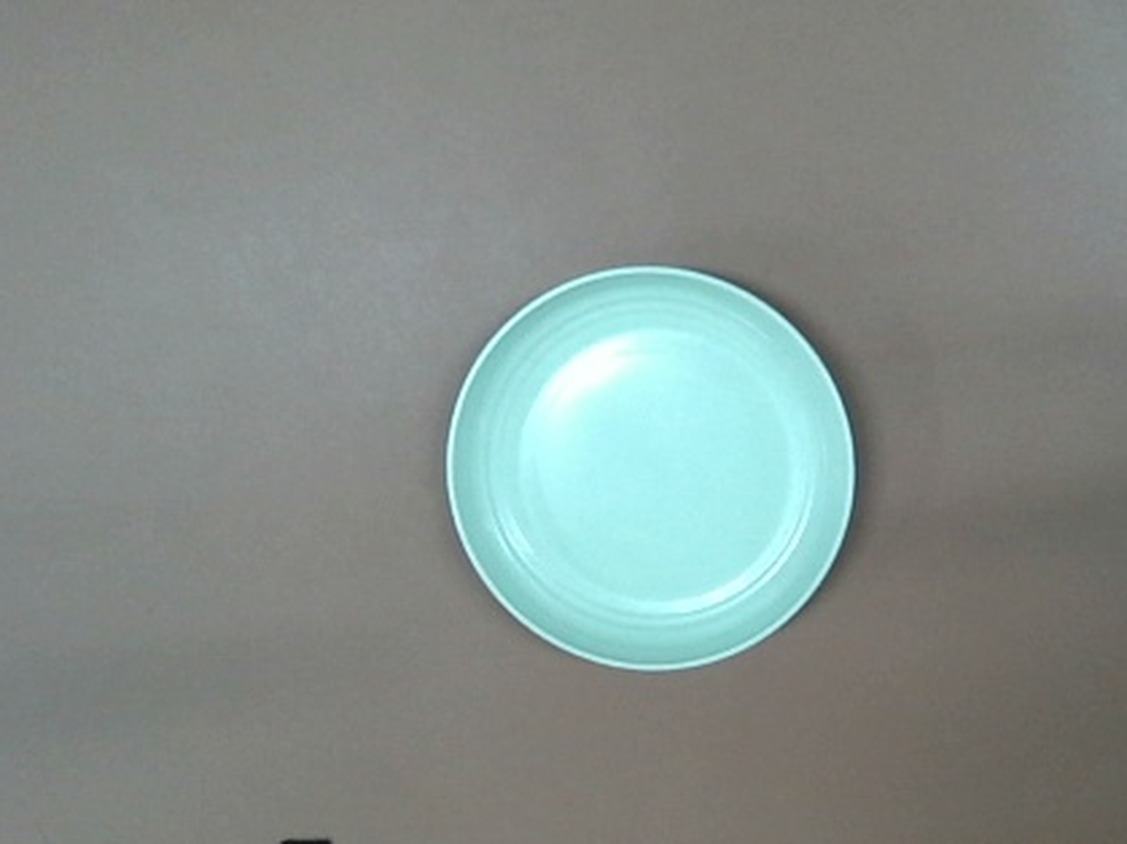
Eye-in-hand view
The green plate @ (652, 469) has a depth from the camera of 21 in.
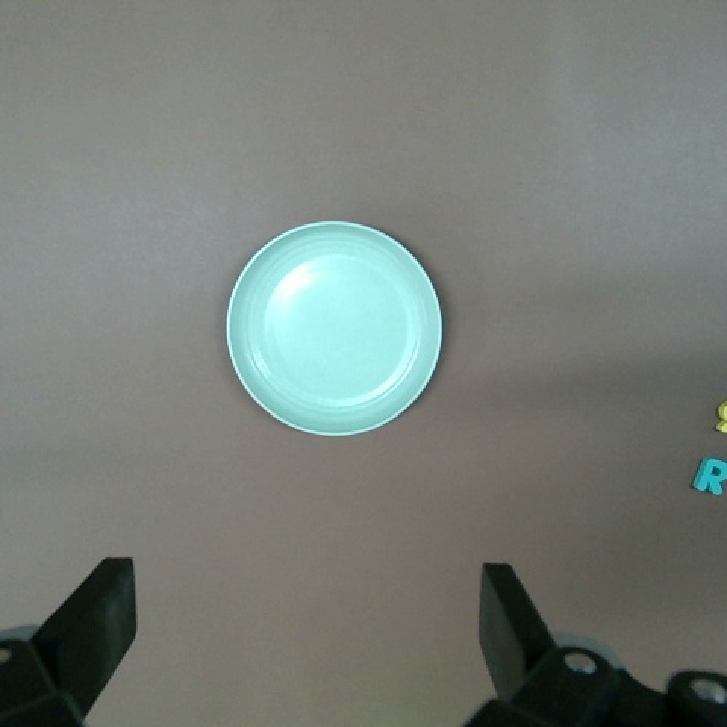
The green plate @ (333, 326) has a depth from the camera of 22 in.
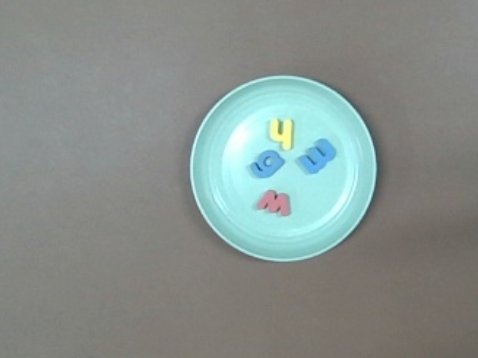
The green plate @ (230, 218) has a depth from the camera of 25 in.
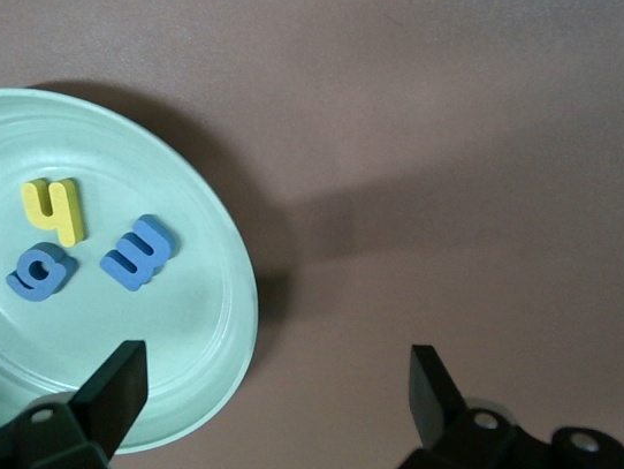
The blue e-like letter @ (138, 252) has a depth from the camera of 9 in.
